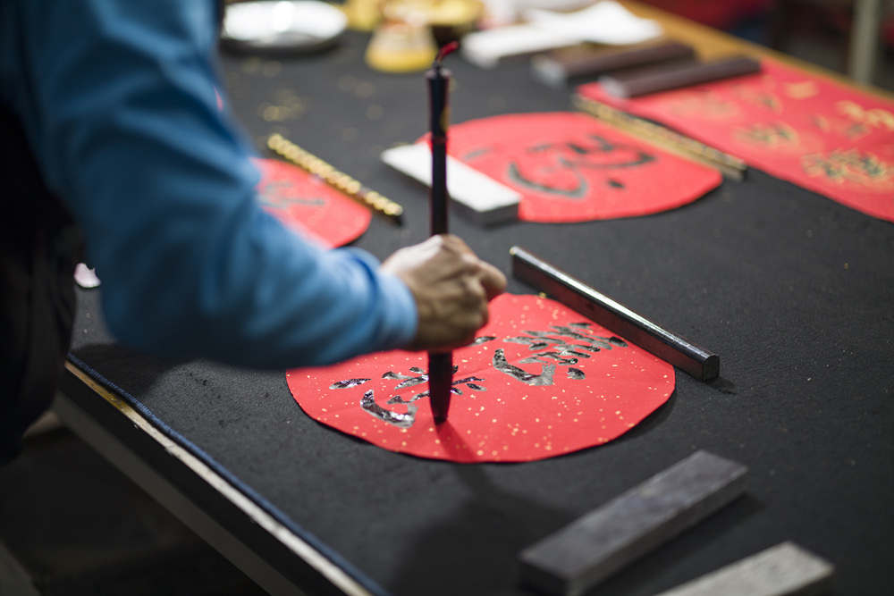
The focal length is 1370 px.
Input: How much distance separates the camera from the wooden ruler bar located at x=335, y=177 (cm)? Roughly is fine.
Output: 143 centimetres.
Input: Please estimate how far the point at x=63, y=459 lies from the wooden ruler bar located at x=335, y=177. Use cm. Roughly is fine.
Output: 48 centimetres.
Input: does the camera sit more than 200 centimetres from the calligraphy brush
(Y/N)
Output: N.
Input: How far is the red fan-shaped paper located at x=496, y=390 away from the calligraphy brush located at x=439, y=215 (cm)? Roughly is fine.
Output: 16 centimetres.
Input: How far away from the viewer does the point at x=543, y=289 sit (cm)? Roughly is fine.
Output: 122 centimetres.
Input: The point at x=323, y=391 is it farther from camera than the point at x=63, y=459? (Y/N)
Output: N.
